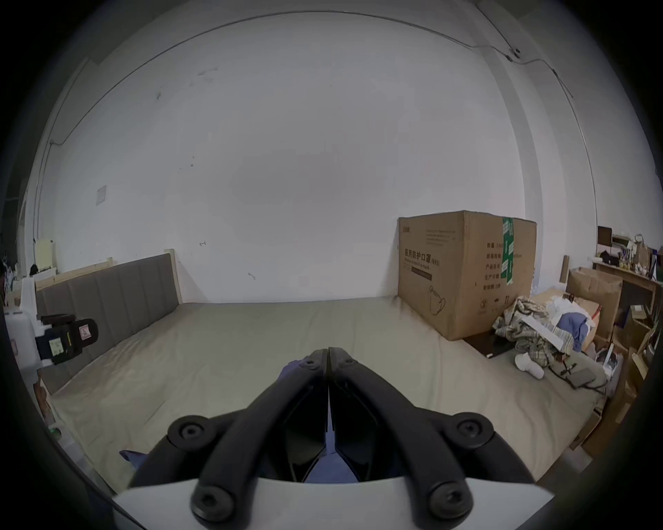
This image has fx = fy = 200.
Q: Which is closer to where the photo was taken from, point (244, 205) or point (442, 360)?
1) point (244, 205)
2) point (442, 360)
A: 2)
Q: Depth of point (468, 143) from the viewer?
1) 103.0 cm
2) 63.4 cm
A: 1)
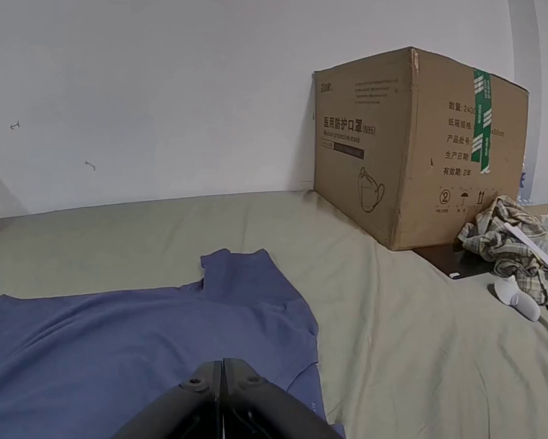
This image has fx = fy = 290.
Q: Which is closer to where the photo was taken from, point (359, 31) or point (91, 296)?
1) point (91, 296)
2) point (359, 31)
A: 1)
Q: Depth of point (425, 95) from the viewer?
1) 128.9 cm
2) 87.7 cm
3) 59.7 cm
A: 3)
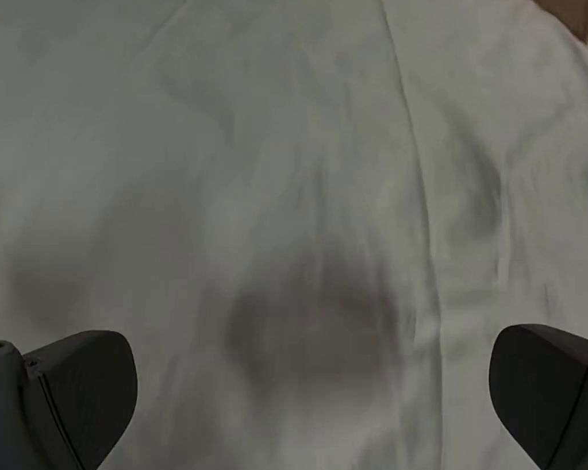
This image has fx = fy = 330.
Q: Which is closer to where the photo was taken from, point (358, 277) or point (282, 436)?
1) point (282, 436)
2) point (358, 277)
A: 1)
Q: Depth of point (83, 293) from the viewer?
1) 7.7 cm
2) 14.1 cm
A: 2)
